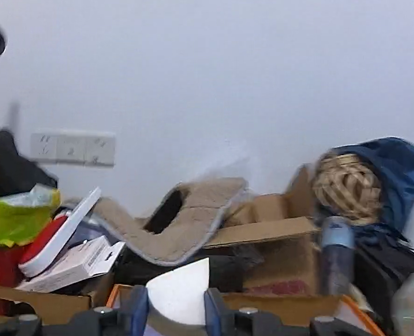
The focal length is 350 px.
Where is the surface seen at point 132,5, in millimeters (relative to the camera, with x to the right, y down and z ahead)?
(-211, -489, 940)

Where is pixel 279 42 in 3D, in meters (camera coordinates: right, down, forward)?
(0.221, -0.382, 0.992)

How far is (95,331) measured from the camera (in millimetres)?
84

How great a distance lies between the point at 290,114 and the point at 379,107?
0.32 meters

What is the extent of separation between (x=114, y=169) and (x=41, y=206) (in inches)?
19.44

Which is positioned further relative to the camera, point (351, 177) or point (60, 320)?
point (351, 177)

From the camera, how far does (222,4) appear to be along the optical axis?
965 mm

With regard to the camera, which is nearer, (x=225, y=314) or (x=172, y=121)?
(x=225, y=314)

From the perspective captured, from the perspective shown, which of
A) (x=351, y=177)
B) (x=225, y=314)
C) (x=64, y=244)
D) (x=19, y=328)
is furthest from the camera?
(x=351, y=177)

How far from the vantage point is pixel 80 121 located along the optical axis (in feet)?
3.15

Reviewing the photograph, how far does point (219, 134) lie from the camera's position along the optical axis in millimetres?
1000

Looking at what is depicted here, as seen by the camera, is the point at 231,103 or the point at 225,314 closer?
the point at 225,314

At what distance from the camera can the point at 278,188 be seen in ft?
3.38

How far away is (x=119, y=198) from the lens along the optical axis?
991 mm

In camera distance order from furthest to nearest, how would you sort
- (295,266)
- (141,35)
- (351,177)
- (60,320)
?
(141,35)
(351,177)
(295,266)
(60,320)

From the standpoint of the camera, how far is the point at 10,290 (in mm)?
369

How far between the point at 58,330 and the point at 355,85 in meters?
1.12

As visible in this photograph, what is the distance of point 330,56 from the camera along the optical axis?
101.0 cm

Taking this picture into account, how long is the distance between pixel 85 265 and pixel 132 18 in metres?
0.79

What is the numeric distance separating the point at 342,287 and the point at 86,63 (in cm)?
87.3

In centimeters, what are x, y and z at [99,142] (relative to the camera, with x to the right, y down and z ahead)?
(-30.7, -7.7, 97.2)

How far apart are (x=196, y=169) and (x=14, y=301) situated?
68.5 cm

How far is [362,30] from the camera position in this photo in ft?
3.32
